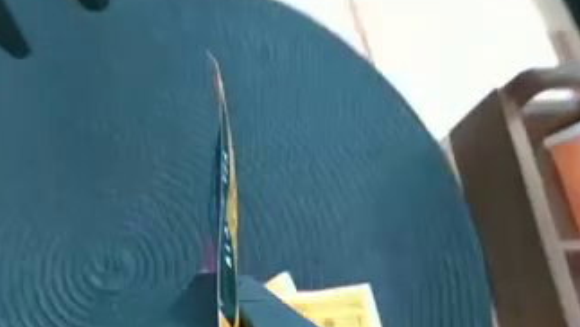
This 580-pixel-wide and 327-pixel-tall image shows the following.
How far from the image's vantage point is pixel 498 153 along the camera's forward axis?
0.31m

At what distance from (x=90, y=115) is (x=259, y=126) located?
0.301 feet

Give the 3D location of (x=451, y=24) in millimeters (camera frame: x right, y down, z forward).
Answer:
(95, -83, 386)

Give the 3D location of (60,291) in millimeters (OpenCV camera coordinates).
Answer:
(-109, 61, 263)

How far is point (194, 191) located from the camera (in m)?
0.30

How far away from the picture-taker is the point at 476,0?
398 mm

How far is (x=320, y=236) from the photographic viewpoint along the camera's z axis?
0.31m

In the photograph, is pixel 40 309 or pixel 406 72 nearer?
pixel 40 309

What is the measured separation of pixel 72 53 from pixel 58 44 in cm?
1.0

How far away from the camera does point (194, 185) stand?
30.2cm

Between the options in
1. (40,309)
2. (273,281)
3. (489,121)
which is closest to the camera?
(40,309)

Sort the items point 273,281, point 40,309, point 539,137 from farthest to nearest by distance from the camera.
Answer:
point 539,137, point 273,281, point 40,309

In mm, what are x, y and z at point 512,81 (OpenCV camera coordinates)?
(102, -38, 303)

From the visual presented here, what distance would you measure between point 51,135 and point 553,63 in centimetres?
29.8

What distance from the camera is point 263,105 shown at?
1.089 feet

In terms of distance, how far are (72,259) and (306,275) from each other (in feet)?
0.38

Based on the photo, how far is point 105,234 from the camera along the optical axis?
0.28m

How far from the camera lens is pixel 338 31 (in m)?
0.37

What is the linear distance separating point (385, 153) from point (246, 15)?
0.11 meters

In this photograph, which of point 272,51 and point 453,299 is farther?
point 272,51

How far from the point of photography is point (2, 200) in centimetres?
27.5

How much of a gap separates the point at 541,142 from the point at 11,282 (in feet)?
0.95

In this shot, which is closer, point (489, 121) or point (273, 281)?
point (273, 281)
